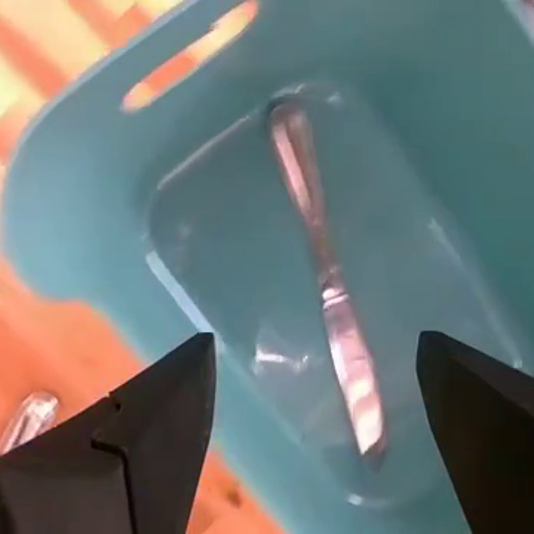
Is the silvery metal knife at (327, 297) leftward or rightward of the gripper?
right
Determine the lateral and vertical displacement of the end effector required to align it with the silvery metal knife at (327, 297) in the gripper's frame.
right by 1.7 centimeters and down by 5.8 centimeters
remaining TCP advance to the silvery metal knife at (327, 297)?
approximately 15.9 centimeters
